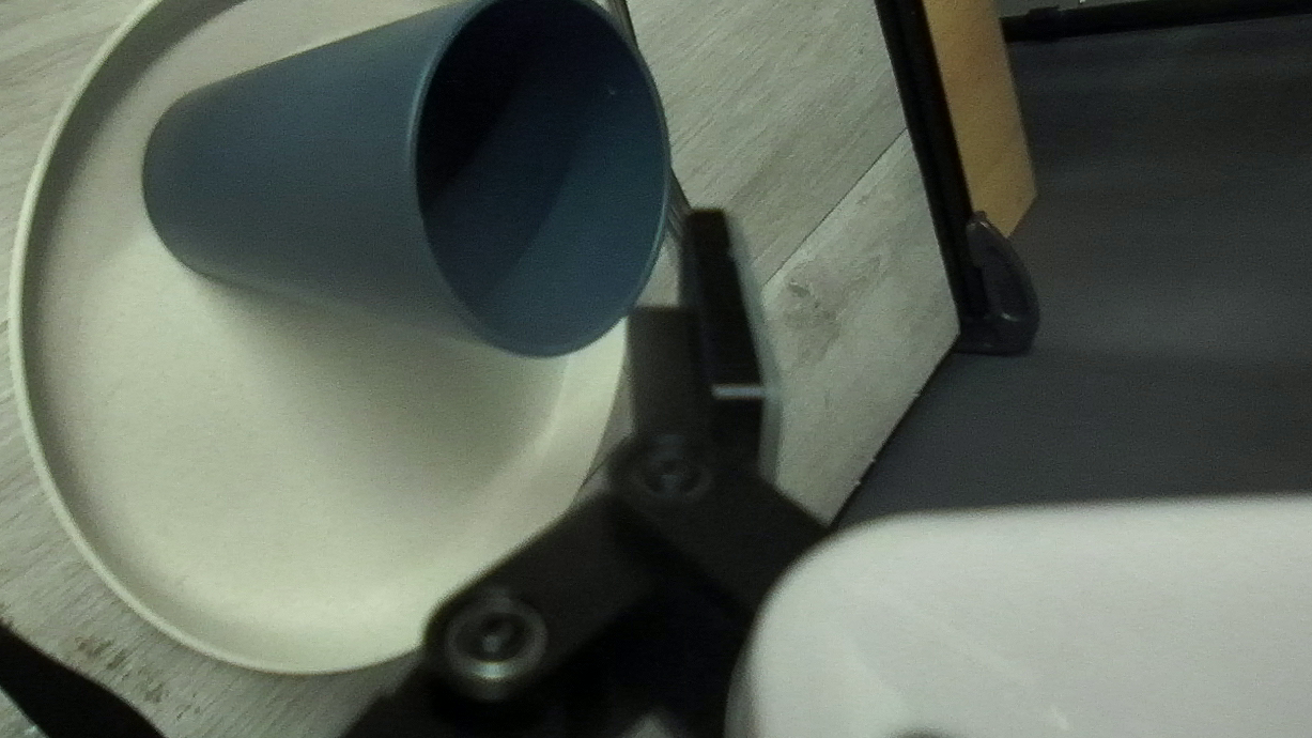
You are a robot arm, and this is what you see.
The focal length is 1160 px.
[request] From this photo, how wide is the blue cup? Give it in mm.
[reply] 76 millimetres
